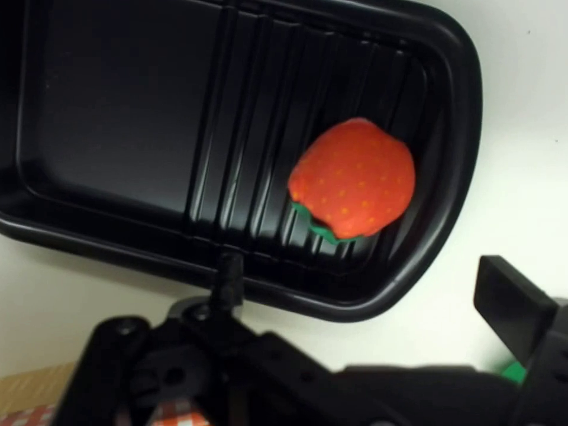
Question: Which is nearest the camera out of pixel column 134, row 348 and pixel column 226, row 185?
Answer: pixel column 134, row 348

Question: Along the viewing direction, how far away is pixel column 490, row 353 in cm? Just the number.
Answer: 24.8

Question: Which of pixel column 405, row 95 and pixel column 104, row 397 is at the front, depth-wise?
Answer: pixel column 104, row 397

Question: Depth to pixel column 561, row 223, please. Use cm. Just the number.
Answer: 22.6

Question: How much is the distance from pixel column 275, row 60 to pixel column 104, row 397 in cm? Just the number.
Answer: 17.5

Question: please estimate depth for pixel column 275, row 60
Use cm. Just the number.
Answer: 21.5

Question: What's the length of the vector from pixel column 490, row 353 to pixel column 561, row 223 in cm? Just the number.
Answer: 8.1

